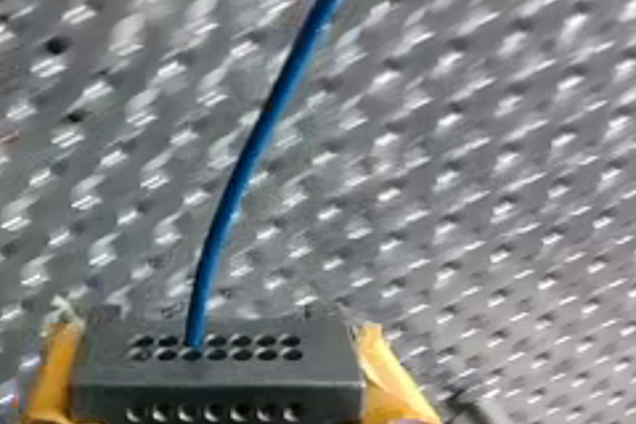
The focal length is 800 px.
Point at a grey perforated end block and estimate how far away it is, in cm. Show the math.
Location: (271, 380)
Edges: (75, 371), (359, 371)
Apparent size = 359 - 75 = 284 px
Actual size ≈ 4.0 cm
Depth = focal length · actual size / apparent size = 800 · 4.0 / 284 = 11.3 cm
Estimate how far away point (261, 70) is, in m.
0.217
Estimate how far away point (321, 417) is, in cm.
11.2
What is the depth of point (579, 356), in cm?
31.9
